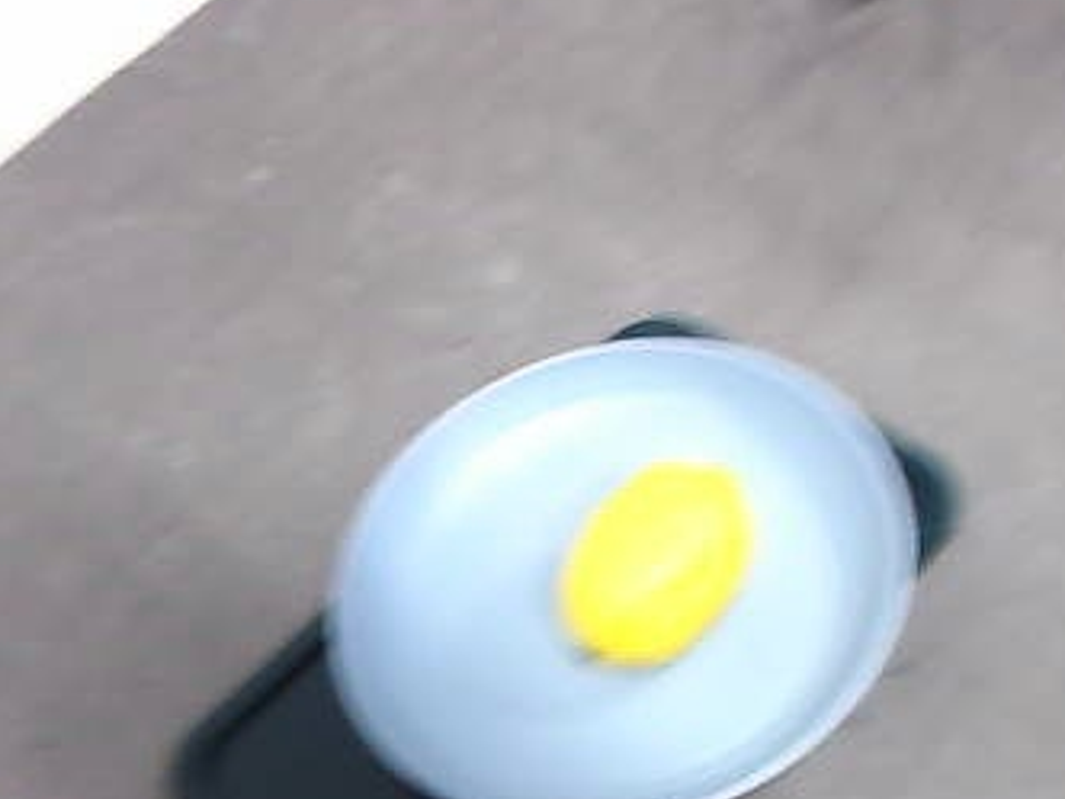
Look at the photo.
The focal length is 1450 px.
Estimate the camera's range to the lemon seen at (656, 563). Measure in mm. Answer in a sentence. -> The estimated depth of the lemon seen at (656, 563) from the camera is 487 millimetres.
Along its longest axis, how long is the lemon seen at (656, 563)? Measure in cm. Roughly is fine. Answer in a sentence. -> Based on the photo, the length of the lemon seen at (656, 563) is estimated at 8 centimetres.
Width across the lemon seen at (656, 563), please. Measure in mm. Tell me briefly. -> The lemon seen at (656, 563) has a width of 56 millimetres.
